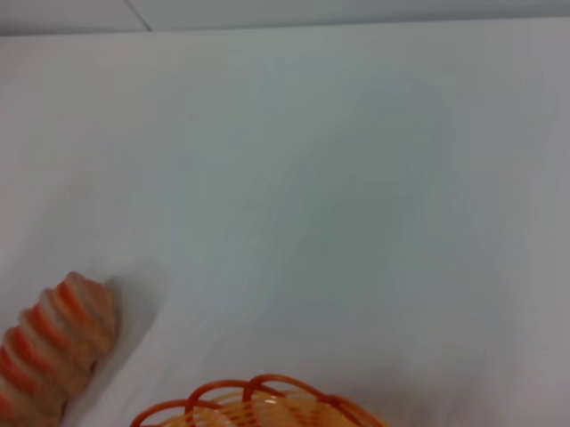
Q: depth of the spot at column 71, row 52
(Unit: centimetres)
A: Looks like 58.4 centimeters.
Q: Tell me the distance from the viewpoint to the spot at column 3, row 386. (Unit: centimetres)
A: Roughly 31.0 centimeters from the viewpoint.
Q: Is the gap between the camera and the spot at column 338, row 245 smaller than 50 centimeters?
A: Yes.
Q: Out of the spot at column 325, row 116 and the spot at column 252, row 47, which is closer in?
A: It looks like the spot at column 325, row 116 is nearer.
